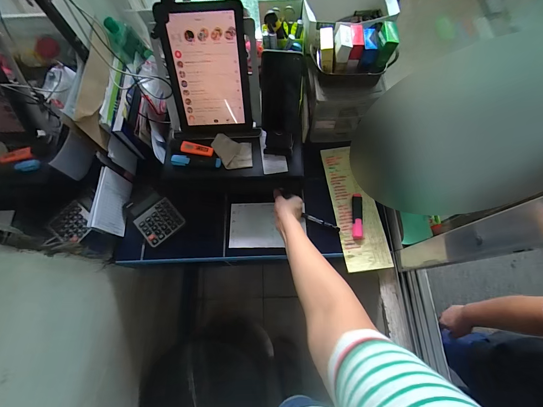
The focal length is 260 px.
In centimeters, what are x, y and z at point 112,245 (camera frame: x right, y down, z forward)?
(-39.0, 10.3, 64.8)

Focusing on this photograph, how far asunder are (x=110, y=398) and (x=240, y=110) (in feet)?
2.506

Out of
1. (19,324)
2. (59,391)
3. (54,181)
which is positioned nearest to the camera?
(19,324)

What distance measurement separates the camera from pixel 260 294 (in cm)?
139.7

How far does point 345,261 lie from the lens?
638mm

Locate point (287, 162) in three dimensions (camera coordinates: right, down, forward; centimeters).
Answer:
(3.9, -9.8, 62.6)

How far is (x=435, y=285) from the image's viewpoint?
1.670m

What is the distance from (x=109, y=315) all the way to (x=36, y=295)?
22.7cm

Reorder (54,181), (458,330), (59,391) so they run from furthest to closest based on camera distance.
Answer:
(458,330) → (54,181) → (59,391)

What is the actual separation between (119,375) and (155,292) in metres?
0.241

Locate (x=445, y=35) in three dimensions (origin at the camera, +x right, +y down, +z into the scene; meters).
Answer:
(0.347, -0.335, 0.525)

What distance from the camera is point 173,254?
26.17 inches

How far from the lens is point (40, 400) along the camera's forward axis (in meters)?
0.458

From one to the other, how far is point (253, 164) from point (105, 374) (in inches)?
24.16

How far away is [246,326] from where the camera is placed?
1.338 m

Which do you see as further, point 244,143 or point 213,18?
point 244,143

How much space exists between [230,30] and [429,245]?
68.2 cm

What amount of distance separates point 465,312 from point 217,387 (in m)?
0.738

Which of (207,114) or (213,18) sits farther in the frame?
(207,114)

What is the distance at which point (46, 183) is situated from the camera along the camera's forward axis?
0.669 meters

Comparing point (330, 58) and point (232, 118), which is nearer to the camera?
point (330, 58)

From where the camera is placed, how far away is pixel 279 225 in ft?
1.807

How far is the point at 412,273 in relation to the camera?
2.116 ft
